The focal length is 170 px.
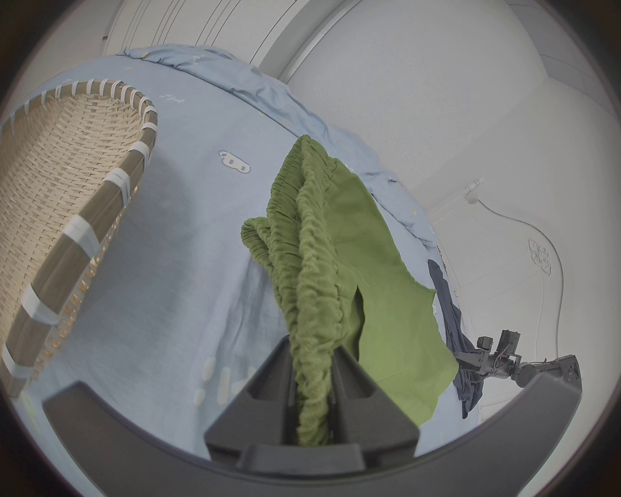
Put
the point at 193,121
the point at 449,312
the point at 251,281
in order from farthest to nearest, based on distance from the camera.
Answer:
the point at 449,312 → the point at 193,121 → the point at 251,281

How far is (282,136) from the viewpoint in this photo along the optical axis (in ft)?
1.162

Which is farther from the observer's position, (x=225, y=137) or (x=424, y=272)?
(x=424, y=272)

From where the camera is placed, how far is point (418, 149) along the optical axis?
122.7cm

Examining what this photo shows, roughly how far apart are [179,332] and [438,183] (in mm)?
1844

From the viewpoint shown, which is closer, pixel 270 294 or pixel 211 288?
pixel 211 288

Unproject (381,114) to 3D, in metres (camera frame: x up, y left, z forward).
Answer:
(1.092, -0.580, 1.073)

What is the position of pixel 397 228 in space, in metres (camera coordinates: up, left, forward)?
(0.070, -0.309, 0.547)

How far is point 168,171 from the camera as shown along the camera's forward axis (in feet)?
0.449

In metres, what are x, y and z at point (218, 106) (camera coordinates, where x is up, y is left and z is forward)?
(0.305, 0.197, 0.263)

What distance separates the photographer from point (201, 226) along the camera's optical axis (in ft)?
0.450

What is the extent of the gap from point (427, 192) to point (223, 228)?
174.9cm

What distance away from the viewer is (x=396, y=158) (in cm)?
133.3

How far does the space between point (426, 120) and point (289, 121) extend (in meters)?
1.420

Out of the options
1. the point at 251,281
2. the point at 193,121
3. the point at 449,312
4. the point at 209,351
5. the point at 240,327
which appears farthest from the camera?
the point at 449,312

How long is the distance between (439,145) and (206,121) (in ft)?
5.953

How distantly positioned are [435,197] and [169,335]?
173.9 cm

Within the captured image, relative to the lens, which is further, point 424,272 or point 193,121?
point 424,272

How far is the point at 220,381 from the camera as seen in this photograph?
88mm

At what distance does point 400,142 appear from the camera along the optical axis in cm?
121.9

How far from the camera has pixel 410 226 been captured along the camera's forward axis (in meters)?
0.639

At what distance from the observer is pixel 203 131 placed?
0.201 m
